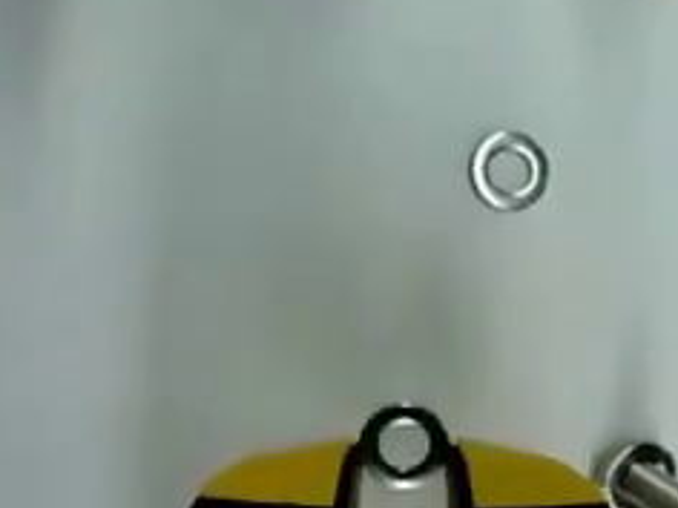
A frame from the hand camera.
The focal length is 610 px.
For horizontal centring in the photo, must the loose small washer at [509, 173] travel left or right?
Left
Quick check: is the loose small washer at [509, 173] too wide for fingers that open to 4 cm? Answer yes or no.
No
Toward the loose small washer at [509, 173], does the worktop at [156, 50] need to move up or down in the image?
Down
To end up at the loose small washer at [509, 173], should the worktop at [156, 50] be nudged left or right?
Right
